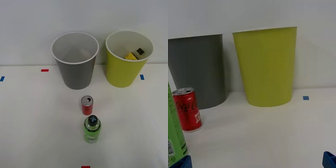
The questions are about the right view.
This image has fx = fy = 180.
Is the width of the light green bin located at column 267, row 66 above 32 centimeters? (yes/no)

no

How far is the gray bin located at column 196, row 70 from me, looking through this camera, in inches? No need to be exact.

The depth is 21 inches.

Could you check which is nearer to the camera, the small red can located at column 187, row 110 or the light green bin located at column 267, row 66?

The small red can is nearer.

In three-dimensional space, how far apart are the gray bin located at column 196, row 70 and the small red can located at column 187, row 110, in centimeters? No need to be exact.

Estimated: 16 centimeters.

